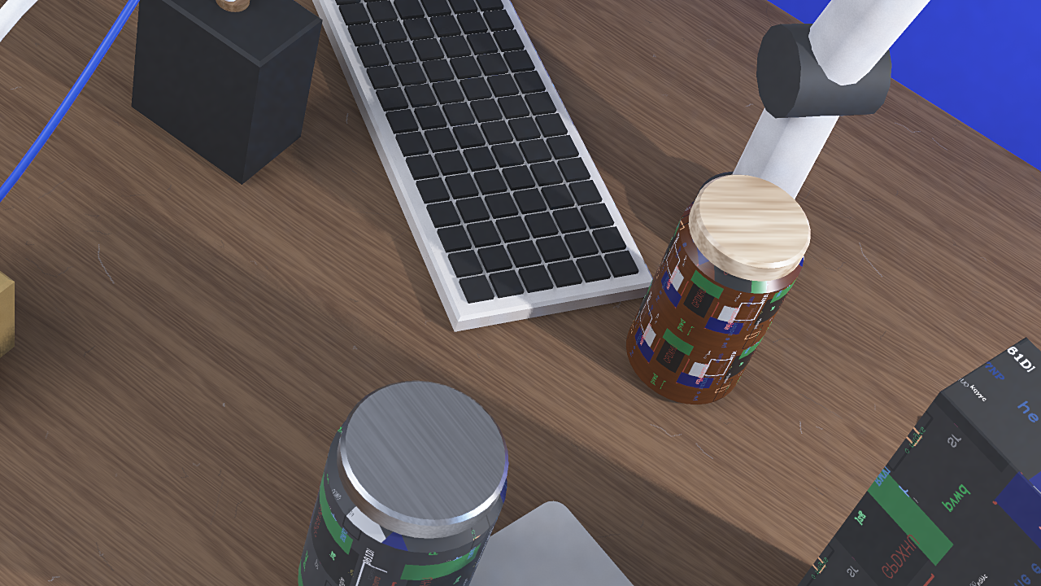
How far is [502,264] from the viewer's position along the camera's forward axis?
100.6 centimetres

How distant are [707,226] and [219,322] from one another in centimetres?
27.6

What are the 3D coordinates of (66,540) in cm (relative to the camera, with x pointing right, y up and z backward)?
(-22.6, -12.3, -85.4)

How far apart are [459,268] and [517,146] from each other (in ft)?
0.370

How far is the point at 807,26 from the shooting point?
0.947 meters

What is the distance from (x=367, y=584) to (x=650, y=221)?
368 millimetres

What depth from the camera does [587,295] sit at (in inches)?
39.82

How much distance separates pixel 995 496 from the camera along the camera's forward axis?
736mm

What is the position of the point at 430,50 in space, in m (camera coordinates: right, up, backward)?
(-0.058, 0.156, -1.102)

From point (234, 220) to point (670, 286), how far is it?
0.855 feet

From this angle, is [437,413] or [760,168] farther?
[760,168]

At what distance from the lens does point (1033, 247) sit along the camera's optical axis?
114.3cm

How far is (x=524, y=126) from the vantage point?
107.9 cm

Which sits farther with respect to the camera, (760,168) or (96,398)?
(760,168)

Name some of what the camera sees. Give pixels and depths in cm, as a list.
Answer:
- keyboard (483, 159): 105.4 cm

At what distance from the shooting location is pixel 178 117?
1.014 meters

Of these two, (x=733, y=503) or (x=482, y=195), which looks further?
(x=482, y=195)

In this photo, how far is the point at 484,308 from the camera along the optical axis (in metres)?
0.986
